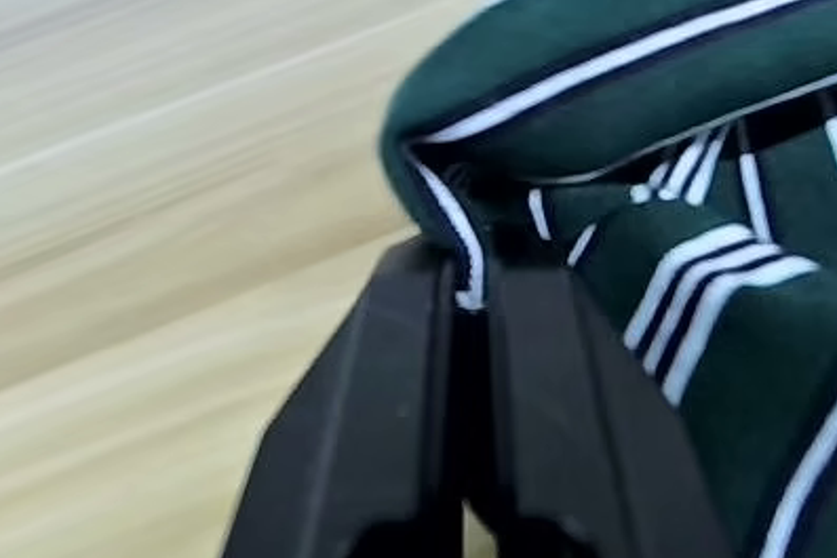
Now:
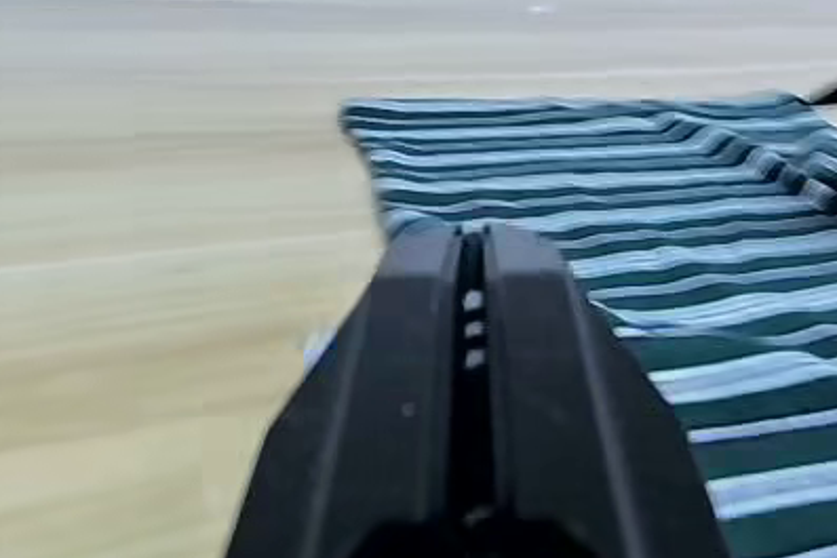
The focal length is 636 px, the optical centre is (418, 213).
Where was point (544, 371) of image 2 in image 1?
on the gripper
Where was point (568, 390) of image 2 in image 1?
on the gripper
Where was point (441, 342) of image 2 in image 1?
on the gripper
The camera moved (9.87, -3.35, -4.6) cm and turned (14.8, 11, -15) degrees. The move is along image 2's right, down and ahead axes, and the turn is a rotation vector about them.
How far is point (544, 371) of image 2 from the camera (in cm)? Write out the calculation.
Match in image 1: it moves with the camera, so can't triangulate
Depth ~ 6.3 cm
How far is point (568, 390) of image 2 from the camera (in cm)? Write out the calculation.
Match in image 1: it moves with the camera, so can't triangulate
Depth ~ 6.1 cm
